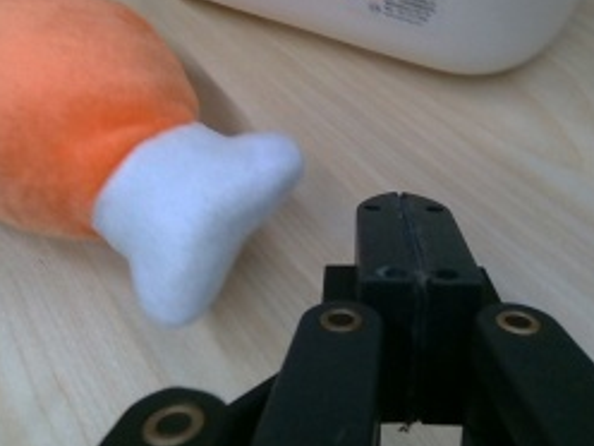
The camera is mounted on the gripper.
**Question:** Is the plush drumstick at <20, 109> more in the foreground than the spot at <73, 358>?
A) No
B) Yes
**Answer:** B)

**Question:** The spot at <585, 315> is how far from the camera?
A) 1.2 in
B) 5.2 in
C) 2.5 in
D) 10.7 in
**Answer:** B)

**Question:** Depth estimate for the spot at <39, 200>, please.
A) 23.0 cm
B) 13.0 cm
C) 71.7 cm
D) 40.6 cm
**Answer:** B)

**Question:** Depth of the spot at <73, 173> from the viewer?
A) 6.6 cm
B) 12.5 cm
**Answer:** B)

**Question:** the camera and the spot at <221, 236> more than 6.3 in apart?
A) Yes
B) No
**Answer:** B)

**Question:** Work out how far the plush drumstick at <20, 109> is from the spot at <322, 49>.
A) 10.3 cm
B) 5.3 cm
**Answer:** A)

